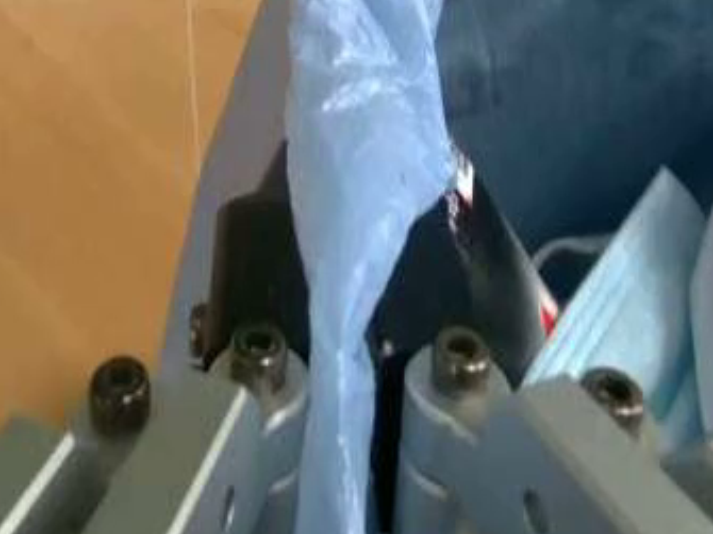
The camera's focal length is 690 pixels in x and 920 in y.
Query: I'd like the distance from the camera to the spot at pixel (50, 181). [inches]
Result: 21.8 inches, roughly.
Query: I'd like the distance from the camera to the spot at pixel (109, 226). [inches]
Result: 21.6 inches, roughly.
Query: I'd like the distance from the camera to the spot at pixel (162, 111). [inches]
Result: 24.5 inches, roughly.
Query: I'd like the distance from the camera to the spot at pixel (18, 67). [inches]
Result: 23.5 inches, roughly.
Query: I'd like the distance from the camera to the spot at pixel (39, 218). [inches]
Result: 21.1 inches, roughly.
